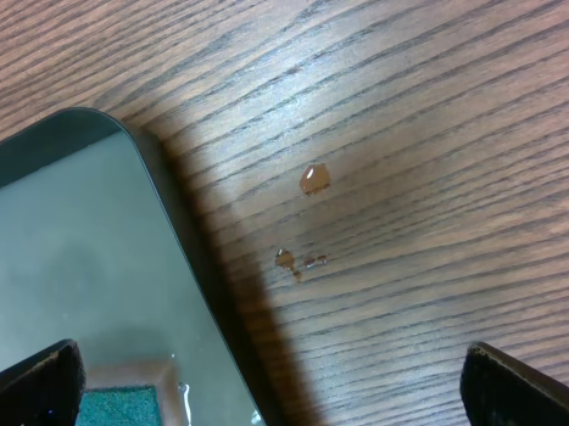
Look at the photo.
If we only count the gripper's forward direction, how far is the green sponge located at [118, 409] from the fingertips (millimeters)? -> Along where the gripper points, the separation between its tips and the green sponge located at [118, 409] is 64 millimeters.
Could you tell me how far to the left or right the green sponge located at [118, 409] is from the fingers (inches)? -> The arm's lateral step to align the jaws with the green sponge located at [118, 409] is 3.0 inches to the left.
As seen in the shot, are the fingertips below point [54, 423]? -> No.
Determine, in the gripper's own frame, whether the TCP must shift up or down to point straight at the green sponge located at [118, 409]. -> For pointing at the green sponge located at [118, 409], the required vertical shift in the gripper frame is down.
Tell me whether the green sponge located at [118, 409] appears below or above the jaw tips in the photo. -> The green sponge located at [118, 409] appears below the jaw tips in the photo.
